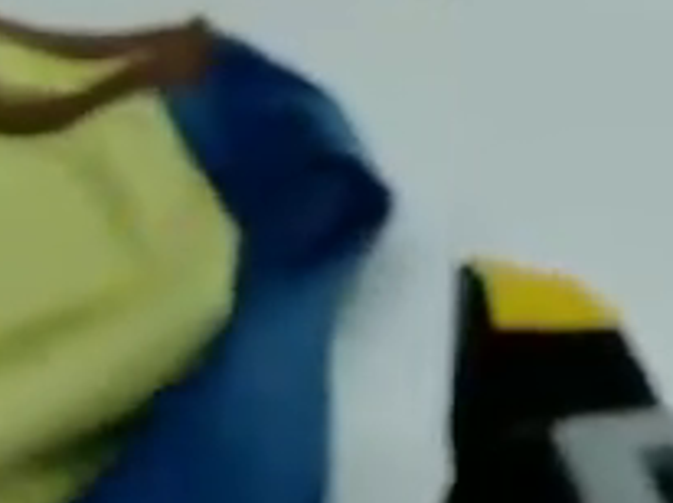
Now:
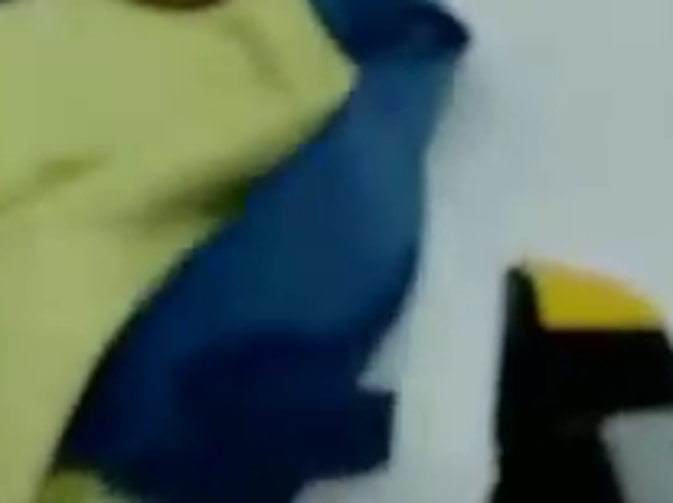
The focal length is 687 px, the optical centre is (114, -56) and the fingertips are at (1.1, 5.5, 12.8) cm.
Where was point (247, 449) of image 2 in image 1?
out of view
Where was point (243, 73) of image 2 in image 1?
[97, 230]
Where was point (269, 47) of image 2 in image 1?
[129, 196]
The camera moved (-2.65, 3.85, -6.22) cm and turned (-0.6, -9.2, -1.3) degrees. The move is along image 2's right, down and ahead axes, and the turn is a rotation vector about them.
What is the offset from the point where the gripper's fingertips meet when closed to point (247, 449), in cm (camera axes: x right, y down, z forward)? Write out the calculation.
Match in image 1: out of view, so can't triangulate
Estimated depth ≈ 14.0 cm
Right of the camera ≈ 3.4 cm
Down from the camera ≈ 13.1 cm
From the fingertips = (right, down, depth) - fingertips = (3.4, 13.1, 14.0) - (1.1, 5.5, 12.8) = (2.3, 7.6, 1.2) cm
Between the fingers? no
